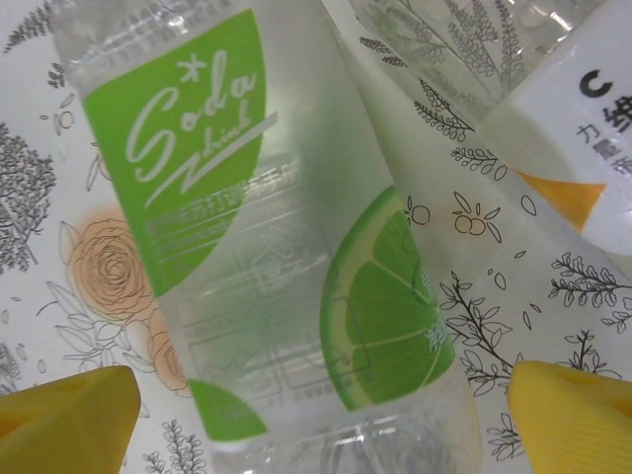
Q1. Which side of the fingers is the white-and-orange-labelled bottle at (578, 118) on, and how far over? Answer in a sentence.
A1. Taken left-right from the claw, the white-and-orange-labelled bottle at (578, 118) is located 1.6in to the right.

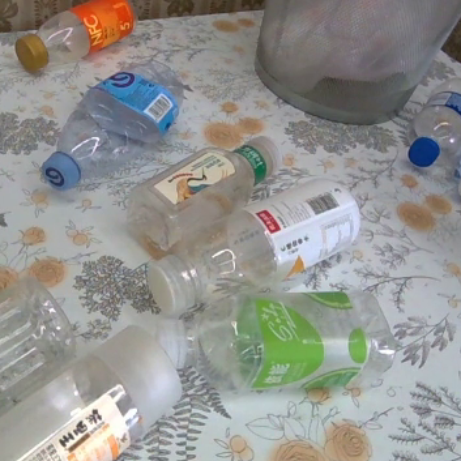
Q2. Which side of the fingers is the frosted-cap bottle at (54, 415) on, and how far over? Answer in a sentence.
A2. Taken left-right from the claw, the frosted-cap bottle at (54, 415) is located 3.1in to the left.

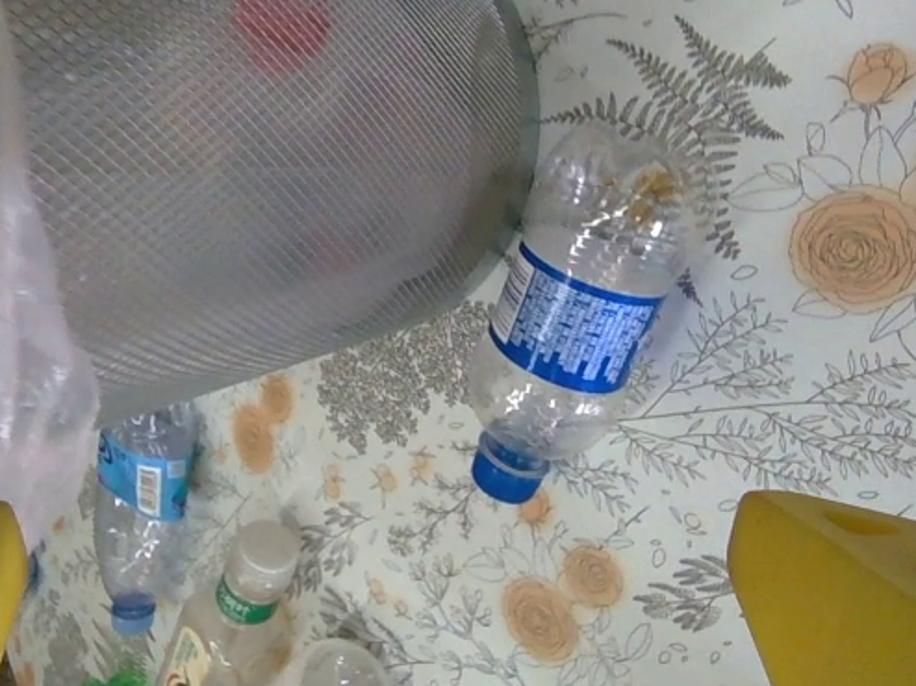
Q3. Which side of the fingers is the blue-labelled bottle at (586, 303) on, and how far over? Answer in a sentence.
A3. Taken left-right from the claw, the blue-labelled bottle at (586, 303) is located 3.0in to the right.

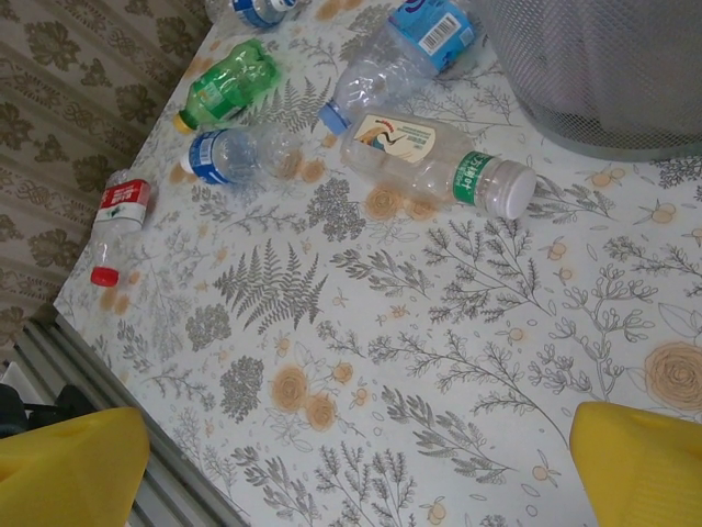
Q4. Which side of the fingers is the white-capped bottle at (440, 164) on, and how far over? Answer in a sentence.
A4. Taken left-right from the claw, the white-capped bottle at (440, 164) is located 2.6in to the right.

